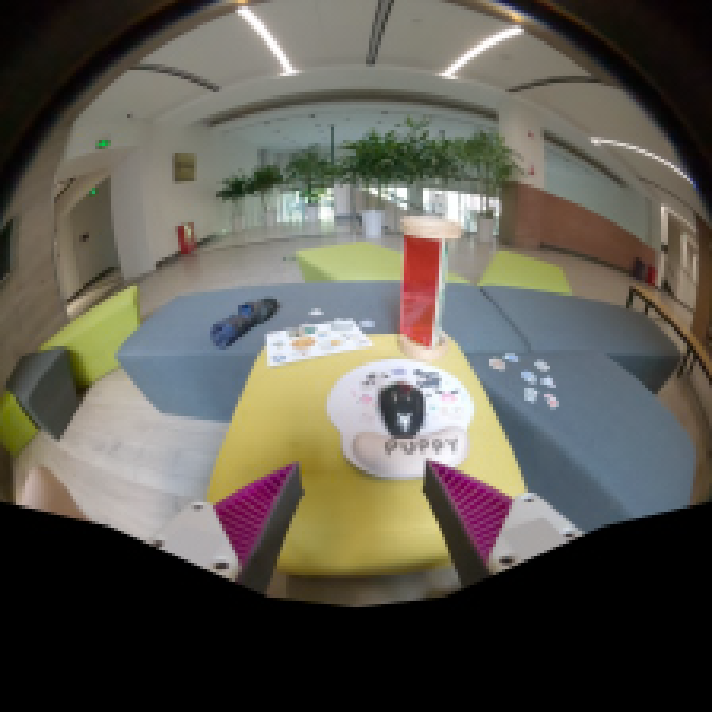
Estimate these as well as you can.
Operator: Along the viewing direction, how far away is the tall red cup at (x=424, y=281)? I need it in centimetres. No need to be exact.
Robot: 46 cm
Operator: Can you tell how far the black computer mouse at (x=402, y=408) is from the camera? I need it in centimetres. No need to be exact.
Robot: 37 cm
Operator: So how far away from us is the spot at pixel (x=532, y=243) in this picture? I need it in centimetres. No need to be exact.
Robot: 400 cm
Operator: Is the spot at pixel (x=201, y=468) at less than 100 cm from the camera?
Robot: Yes
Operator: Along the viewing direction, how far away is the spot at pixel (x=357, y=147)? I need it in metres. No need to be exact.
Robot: 3.15 m
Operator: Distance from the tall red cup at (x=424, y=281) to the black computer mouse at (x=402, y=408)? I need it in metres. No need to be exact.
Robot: 0.22 m
